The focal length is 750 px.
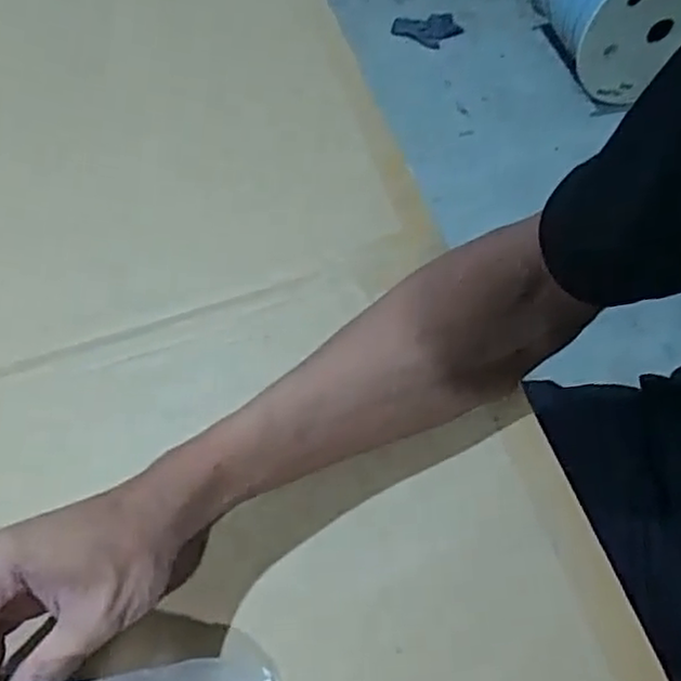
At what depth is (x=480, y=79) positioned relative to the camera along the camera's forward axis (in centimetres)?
164.9

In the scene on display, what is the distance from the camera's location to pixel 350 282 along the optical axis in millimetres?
523

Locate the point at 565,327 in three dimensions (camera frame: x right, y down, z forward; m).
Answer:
(0.133, -0.008, 0.436)

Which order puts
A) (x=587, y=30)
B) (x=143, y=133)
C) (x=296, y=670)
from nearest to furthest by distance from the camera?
(x=296, y=670) < (x=143, y=133) < (x=587, y=30)

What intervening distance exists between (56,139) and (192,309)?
8.47 inches

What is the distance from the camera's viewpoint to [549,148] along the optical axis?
152.2 centimetres

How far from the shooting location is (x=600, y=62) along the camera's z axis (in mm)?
1472

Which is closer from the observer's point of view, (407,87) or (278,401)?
(278,401)

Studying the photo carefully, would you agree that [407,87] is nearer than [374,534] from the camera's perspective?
No

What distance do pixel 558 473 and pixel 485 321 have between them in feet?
0.332

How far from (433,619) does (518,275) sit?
190mm

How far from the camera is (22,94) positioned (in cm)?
62.7

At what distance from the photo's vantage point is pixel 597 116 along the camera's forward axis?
5.069 ft

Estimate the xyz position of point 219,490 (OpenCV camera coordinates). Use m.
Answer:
(-0.062, 0.077, 0.385)

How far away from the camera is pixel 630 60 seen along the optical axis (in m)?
1.480

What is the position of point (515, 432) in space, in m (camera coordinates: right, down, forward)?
(0.105, 0.055, 0.444)

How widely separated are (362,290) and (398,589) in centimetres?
20.5

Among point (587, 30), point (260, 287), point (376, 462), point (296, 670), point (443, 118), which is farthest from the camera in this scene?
point (443, 118)

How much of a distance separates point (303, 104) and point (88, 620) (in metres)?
0.446

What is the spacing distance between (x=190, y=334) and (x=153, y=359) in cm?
3.0

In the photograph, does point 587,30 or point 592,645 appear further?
point 587,30

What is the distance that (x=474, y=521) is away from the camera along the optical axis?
0.420 metres

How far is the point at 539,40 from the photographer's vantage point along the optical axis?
1680 mm
